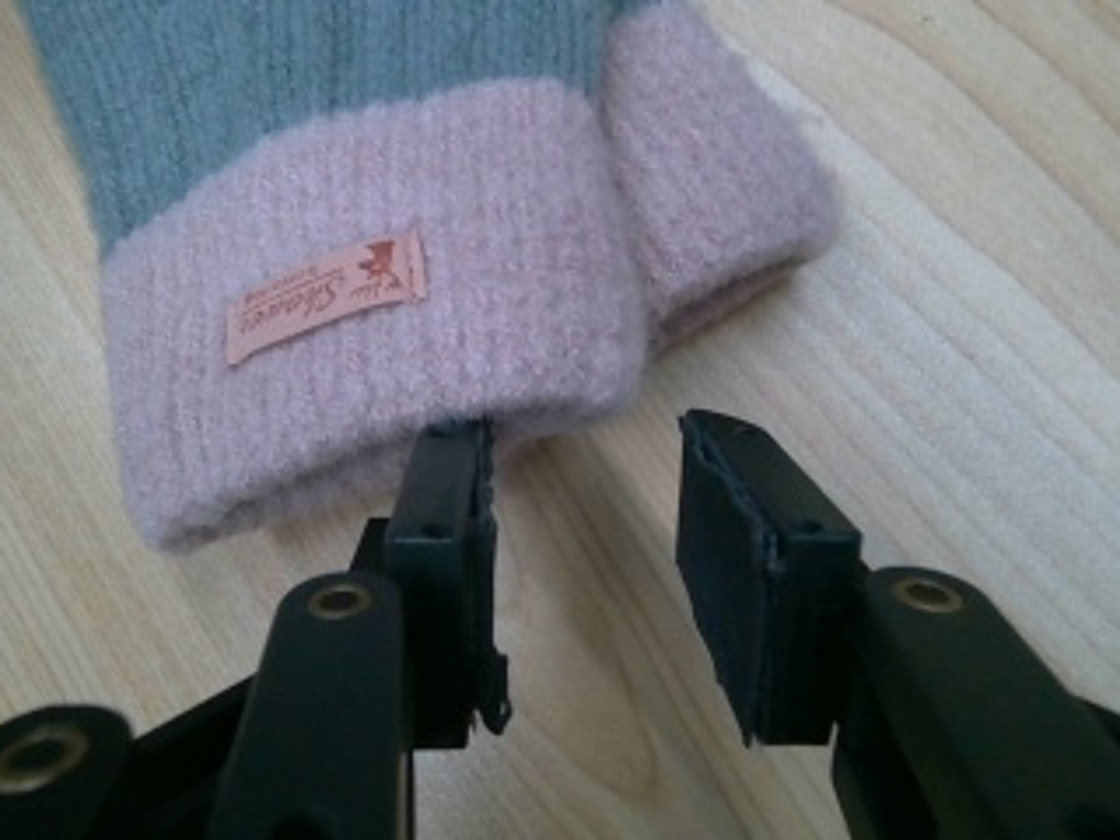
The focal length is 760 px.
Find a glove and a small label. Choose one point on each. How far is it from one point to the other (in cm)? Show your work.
Glove: at (295, 131), depth ≈ 12.3 cm
Small label: at (358, 278), depth ≈ 11.2 cm
Gap in the image plane ≈ 2.9 cm
Depth gap = 12.3 − 11.2 = 1.1 cm
Distance = √(gap in the image plane² + depth gap²) = √(2.9² + 1.1²) = 3.1 cm
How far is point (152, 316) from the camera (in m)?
0.121
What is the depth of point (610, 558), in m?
0.127
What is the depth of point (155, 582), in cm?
13.6
